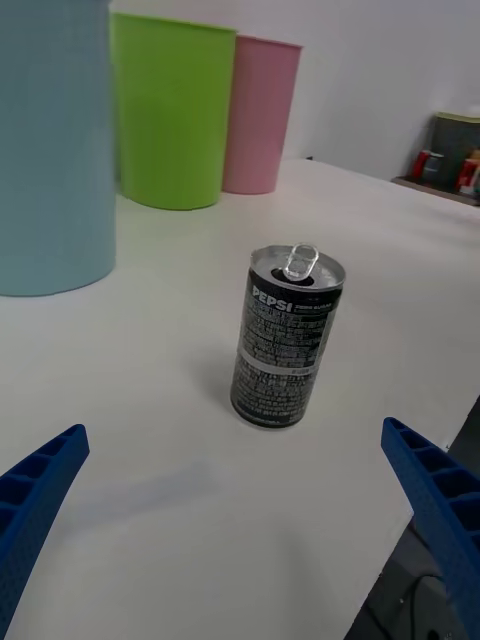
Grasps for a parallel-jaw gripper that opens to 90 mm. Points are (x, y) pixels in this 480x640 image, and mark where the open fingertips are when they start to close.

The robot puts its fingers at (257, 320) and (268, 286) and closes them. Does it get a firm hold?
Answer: No

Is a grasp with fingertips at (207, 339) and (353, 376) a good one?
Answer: No

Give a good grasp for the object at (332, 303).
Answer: [[225, 295], [353, 321]]

